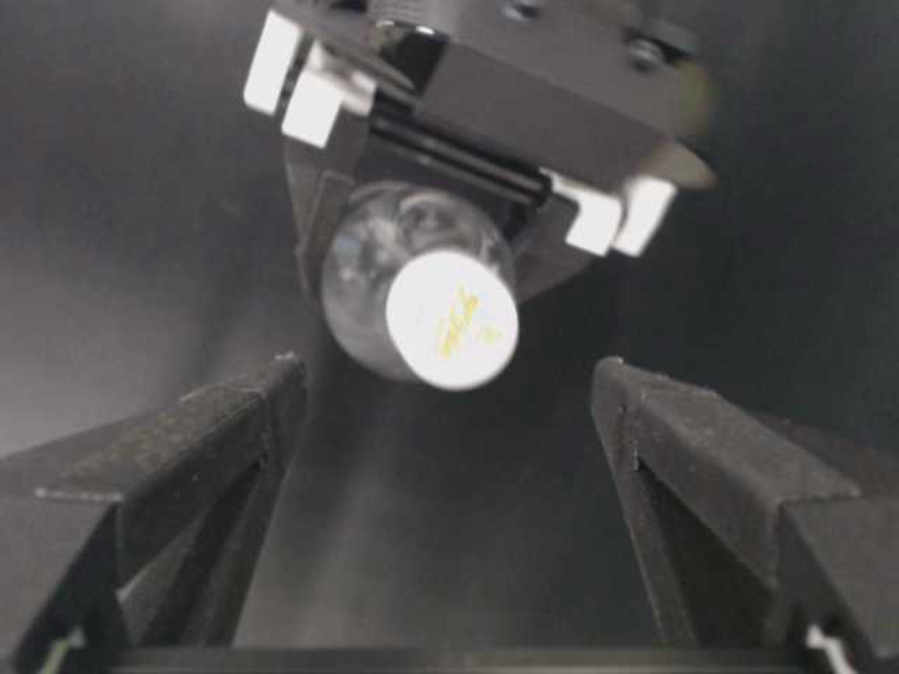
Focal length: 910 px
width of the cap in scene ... 36 millimetres.
